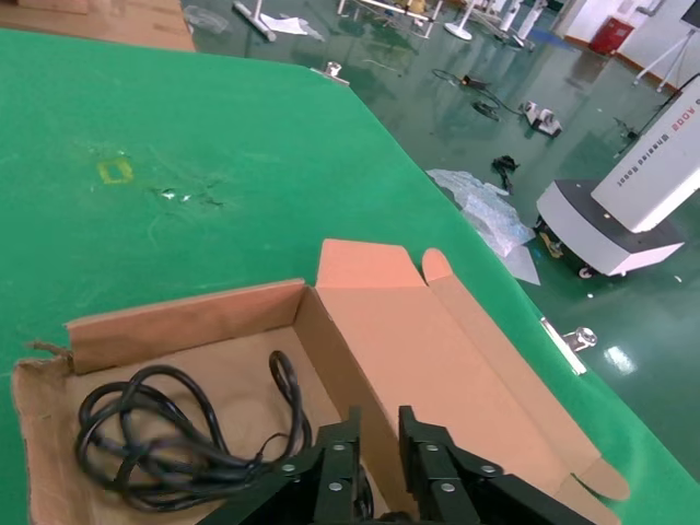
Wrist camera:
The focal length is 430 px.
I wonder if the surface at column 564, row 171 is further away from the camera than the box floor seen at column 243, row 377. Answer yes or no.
yes
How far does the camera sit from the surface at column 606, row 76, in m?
5.84 metres
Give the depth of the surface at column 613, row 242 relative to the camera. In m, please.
1.87 metres
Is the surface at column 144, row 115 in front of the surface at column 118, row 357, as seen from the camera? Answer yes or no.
no
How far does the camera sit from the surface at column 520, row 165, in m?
2.81 metres
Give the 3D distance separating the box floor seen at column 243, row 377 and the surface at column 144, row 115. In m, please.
0.38 metres
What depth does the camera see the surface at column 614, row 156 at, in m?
3.67 metres
